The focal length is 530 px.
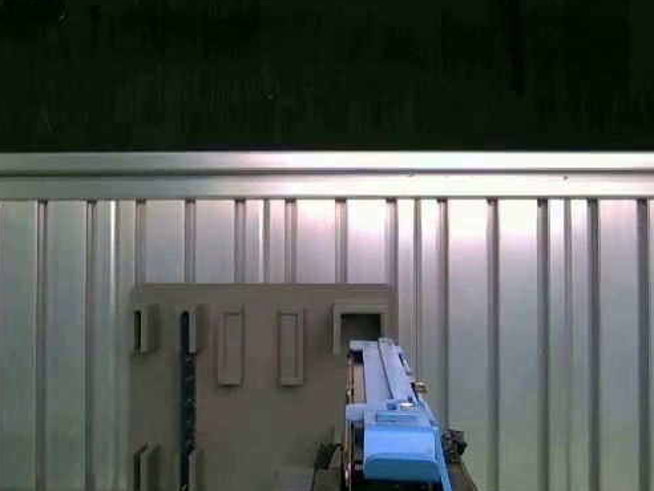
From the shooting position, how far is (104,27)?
126.3cm

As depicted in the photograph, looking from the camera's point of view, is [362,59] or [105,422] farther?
[362,59]

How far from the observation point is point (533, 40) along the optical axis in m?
1.197

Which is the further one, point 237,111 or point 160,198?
point 237,111

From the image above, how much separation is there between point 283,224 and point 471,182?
0.151 m

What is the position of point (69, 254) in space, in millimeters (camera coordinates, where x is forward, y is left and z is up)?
(424, 202, -7)

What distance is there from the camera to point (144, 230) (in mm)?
422

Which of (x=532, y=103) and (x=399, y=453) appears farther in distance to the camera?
(x=532, y=103)

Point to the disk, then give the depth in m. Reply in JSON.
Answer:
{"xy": [387, 379], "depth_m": 0.183}

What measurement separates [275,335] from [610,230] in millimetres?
274

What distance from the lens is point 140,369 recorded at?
0.412 m

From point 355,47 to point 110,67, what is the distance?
57.8cm

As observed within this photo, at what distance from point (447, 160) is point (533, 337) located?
15.4 cm

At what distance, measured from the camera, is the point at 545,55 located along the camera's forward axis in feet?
3.922

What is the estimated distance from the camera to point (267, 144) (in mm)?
1240

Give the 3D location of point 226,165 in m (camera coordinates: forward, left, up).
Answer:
(0.417, 0.078, 0.062)

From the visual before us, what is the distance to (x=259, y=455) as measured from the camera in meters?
0.405

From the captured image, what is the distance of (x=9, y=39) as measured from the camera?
50.19 inches

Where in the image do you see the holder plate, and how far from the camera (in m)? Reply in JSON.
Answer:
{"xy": [263, 387], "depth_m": 0.404}
